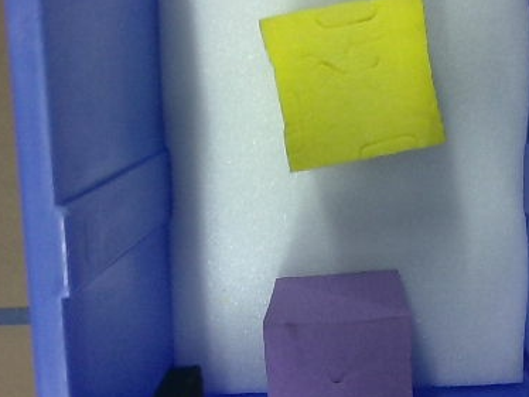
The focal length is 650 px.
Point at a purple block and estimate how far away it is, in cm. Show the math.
Position in the image: (338, 384)
Endpoints: (266, 372), (412, 364)
Size in pixels = sqrt((412 - 266)^2 + (372 - 364)^2) = 146 px
True size ≈ 5.7 cm
Distance from the camera = focal length * true size / size in pixels = 650 * 5.7 / 146 = 25.4 cm
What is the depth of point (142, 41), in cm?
28.3
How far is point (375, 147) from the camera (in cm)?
24.5
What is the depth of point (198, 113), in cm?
30.6
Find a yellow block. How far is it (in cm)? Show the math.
Position in the image: (351, 81)
Endpoints: (339, 3), (368, 158)
Size in pixels = sqrt((368 - 339)^2 + (158 - 3)^2) = 158 px
True size ≈ 5.9 cm
Distance from the camera = focal length * true size / size in pixels = 650 * 5.9 / 158 = 24.3 cm
